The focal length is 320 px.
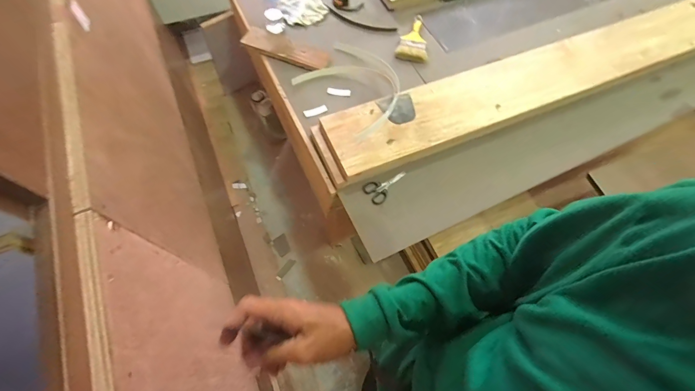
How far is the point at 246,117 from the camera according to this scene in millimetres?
1811

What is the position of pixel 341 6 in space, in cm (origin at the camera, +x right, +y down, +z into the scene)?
(-2.3, -72.8, 123.3)

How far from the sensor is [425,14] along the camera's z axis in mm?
1305

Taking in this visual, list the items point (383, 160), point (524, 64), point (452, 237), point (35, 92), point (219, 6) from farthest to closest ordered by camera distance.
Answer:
point (219, 6) > point (452, 237) > point (524, 64) > point (383, 160) > point (35, 92)

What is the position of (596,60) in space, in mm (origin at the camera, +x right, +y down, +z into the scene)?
(897, -487, 1154)

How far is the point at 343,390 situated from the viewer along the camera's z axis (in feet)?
4.308

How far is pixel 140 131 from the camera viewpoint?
2.227 feet

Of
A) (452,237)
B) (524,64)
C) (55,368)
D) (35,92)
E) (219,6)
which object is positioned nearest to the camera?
(55,368)

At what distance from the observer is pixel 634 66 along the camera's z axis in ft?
3.746

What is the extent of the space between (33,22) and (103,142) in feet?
0.590

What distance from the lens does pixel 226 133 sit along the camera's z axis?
1808 mm

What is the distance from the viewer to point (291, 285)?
59.19 inches

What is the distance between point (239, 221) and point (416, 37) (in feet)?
3.792

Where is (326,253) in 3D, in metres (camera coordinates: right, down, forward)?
(-0.104, 0.285, 1.567)

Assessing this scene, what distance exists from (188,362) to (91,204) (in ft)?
0.882

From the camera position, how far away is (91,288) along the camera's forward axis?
13.85 inches

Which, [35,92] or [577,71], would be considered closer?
[35,92]

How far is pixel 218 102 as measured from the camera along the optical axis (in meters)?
1.920

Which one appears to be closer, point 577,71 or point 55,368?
point 55,368

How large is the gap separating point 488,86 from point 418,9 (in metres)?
0.502

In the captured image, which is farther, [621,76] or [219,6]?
[219,6]

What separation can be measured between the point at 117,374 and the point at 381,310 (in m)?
0.278

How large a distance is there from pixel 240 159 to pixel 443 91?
1.153 meters
